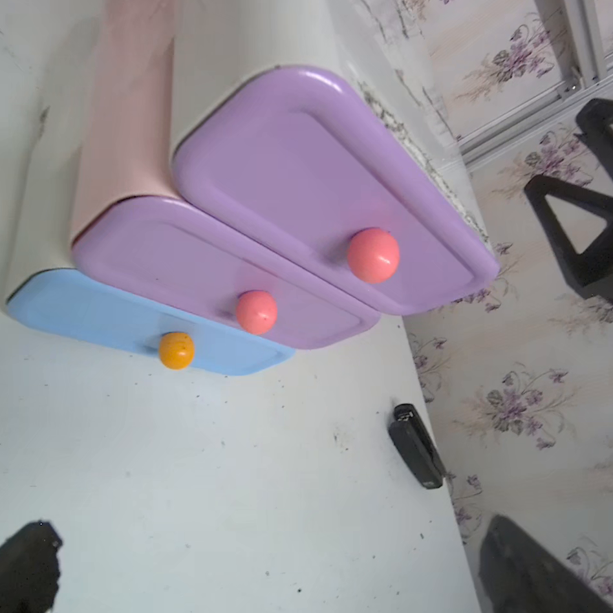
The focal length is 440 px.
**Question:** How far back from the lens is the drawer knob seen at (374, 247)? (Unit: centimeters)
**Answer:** 19.3 centimeters.

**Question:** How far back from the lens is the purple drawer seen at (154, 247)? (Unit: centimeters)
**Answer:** 19.7 centimeters.

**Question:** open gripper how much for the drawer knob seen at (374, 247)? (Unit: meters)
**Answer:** 0.023 meters.

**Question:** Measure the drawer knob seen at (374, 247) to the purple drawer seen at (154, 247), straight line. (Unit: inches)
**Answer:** 3.9 inches.

